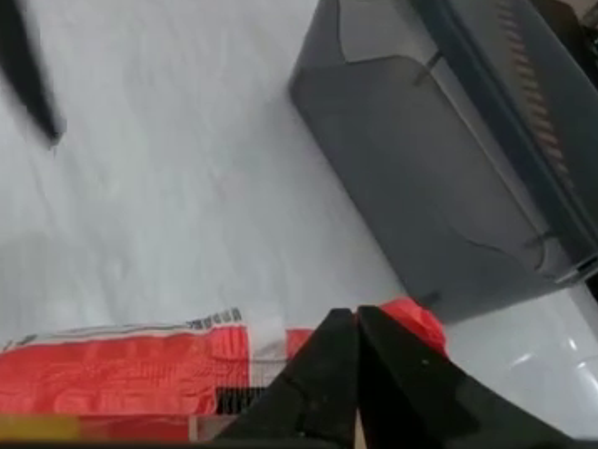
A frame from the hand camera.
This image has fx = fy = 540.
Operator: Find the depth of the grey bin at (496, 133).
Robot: It's 381 mm away.
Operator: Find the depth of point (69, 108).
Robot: It's 260 mm away.
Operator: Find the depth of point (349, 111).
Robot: It's 285 mm away.
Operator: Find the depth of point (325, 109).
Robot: It's 300 mm away.
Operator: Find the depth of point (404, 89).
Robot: It's 370 mm away.
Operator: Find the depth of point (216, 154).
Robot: It's 283 mm away.
